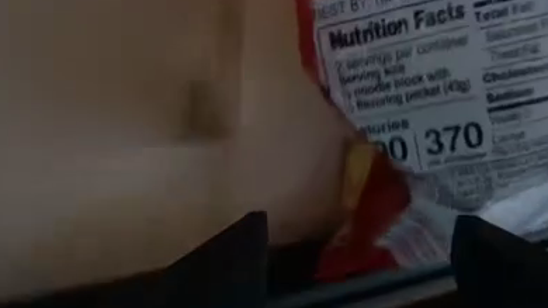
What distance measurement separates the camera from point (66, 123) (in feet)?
0.38

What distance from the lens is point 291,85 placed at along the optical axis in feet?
0.43

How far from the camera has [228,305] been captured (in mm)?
74

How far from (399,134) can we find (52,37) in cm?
8.1

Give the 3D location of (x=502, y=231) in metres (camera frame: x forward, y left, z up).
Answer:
(0.088, -0.047, -0.016)

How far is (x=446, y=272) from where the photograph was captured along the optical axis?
16.6 centimetres

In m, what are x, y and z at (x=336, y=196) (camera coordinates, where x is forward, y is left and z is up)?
(0.162, -0.023, -0.015)

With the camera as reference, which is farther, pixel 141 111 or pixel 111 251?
pixel 111 251

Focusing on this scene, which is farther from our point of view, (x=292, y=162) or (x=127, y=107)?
(x=292, y=162)

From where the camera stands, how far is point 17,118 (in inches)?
4.36

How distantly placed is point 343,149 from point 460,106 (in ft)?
0.17

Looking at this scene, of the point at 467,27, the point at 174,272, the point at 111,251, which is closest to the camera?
the point at 174,272

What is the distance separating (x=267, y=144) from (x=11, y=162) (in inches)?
2.57

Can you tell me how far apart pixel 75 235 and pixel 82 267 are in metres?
0.01

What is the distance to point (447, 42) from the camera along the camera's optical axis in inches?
3.87

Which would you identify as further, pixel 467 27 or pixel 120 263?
pixel 120 263

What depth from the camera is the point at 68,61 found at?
0.11 m

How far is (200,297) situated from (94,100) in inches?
2.63

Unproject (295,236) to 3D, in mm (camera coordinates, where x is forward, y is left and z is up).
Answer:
(167, -8, -30)

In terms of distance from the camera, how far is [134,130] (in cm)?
12.2

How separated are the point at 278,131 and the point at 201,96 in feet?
0.09

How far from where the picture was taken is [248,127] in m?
0.13

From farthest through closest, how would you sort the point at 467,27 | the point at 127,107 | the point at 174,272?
the point at 127,107, the point at 467,27, the point at 174,272
